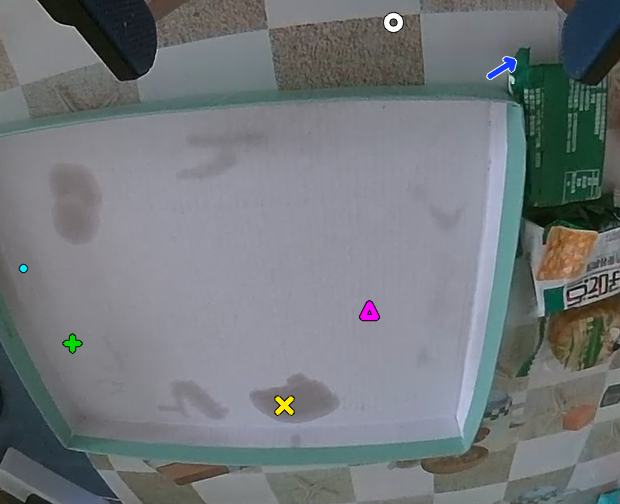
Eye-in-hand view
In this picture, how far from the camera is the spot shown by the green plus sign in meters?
0.292 metres

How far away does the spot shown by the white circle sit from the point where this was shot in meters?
0.191 metres

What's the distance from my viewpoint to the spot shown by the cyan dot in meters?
0.263 metres

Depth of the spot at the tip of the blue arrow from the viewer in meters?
0.186 metres

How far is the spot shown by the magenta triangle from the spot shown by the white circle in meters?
0.151 metres

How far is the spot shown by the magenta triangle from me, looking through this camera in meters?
0.267 metres

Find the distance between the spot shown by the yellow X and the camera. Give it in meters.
0.310 metres

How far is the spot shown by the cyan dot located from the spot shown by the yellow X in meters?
0.187 metres

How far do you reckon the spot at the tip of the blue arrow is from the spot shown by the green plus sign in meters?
0.302 metres

